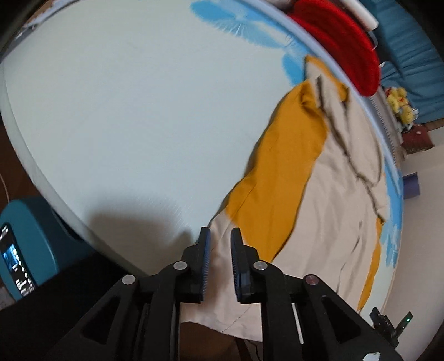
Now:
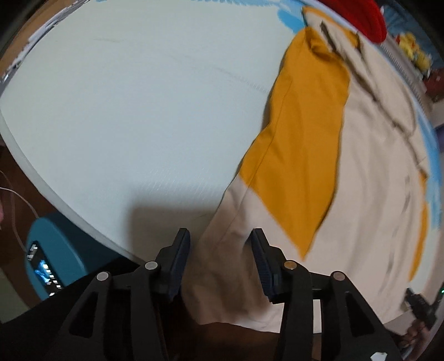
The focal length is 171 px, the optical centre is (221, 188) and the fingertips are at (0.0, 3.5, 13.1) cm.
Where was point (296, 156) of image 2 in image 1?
[267, 200]
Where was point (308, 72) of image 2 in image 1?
[293, 127]
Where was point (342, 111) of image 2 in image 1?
[313, 165]
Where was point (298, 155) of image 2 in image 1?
[269, 199]
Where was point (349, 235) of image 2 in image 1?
[299, 265]
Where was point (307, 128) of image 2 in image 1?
[280, 178]
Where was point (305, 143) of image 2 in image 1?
[276, 190]
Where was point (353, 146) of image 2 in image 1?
[314, 194]
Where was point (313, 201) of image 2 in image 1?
[274, 237]
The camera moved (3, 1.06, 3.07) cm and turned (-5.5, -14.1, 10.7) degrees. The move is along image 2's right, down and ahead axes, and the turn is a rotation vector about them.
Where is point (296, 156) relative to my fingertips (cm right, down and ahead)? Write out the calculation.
Same point in image 1: (267, 200)
Lens distortion: too large to triangulate
Depth ≈ 13.6 cm
Right of the camera ≈ 6.5 cm
Down from the camera ≈ -2.8 cm
From the fingertips = (right, down, depth) − fingertips = (6.5, -2.8, 13.6) − (0.0, 3.5, 13.1) = (6.5, -6.3, 0.5) cm
Would the fingertips close on that exact spot? no
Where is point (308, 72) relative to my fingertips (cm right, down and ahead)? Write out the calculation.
Same point in image 1: (293, 127)
Lens distortion: too large to triangulate
Depth ≈ 16.0 cm
Right of the camera ≈ 11.2 cm
Down from the camera ≈ -14.9 cm
From the fingertips = (right, down, depth) − fingertips = (11.2, -14.9, 16.0) − (0.0, 3.5, 13.1) = (11.2, -18.4, 2.9) cm
Would the fingertips close on that exact spot? no
